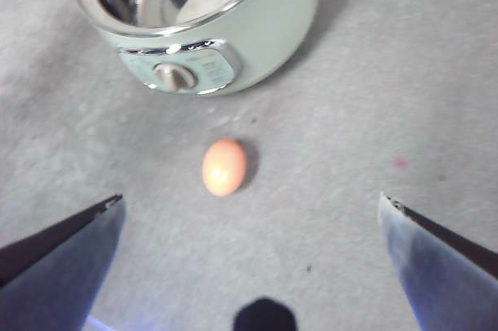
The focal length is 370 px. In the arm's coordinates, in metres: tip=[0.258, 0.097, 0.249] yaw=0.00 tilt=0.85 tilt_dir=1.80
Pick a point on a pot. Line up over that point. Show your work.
Pot: at (252, 7)
Spot straight below the gripper: (320, 269)
Error right in the picture: about -0.033 m
Error up in the picture: about 0.198 m
Picture right, in the arm's axes = (cos(yaw), sin(yaw)) = (cos(0.00), sin(0.00)) = (1.000, 0.000)
Picture up, in the arm's axes = (-sin(yaw), cos(yaw)) = (0.000, 1.000)
Move = error right * picture right + error up * picture up = -0.033 * (1.000, 0.000) + 0.198 * (0.000, 1.000) = (-0.033, 0.198) m
Goal = tip + move = (0.258, 0.097) + (-0.033, 0.198) = (0.225, 0.295) m
Length of the move = sqrt((-0.033)^2 + 0.198^2) = 0.201 m
Already lined up (within 0.02 m)? 0.201 >= 0.02, so no
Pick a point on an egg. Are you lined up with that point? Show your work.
Egg: at (225, 157)
Spot straight below the gripper: (320, 269)
Error right in the picture: about -0.084 m
Error up in the picture: about 0.103 m
Picture right, in the arm's axes = (cos(yaw), sin(yaw)) = (cos(0.00), sin(0.00)) = (1.000, 0.000)
Picture up, in the arm's axes = (-sin(yaw), cos(yaw)) = (0.000, 1.000)
Move = error right * picture right + error up * picture up = -0.084 * (1.000, 0.000) + 0.103 * (0.000, 1.000) = (-0.084, 0.103) m
Goal = tip + move = (0.258, 0.097) + (-0.084, 0.103) = (0.174, 0.200) m
Length of the move = sqrt((-0.084)^2 + 0.103^2) = 0.133 m
Lined up (within 0.02 m)? 0.133 >= 0.02, so no
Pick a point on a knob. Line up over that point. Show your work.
Knob: at (174, 77)
Spot straight below the gripper: (320, 269)
Error right in the picture: about -0.117 m
Error up in the picture: about 0.163 m
Picture right, in the arm's axes = (cos(yaw), sin(yaw)) = (cos(0.00), sin(0.00)) = (1.000, 0.000)
Picture up, in the arm's axes = (-sin(yaw), cos(yaw)) = (0.000, 1.000)
Move = error right * picture right + error up * picture up = -0.117 * (1.000, 0.000) + 0.163 * (0.000, 1.000) = (-0.117, 0.163) m
Goal = tip + move = (0.258, 0.097) + (-0.117, 0.163) = (0.141, 0.260) m
Length of the move = sqrt((-0.117)^2 + 0.163^2) = 0.201 m
Already lined up (within 0.02 m)? 0.201 >= 0.02, so no
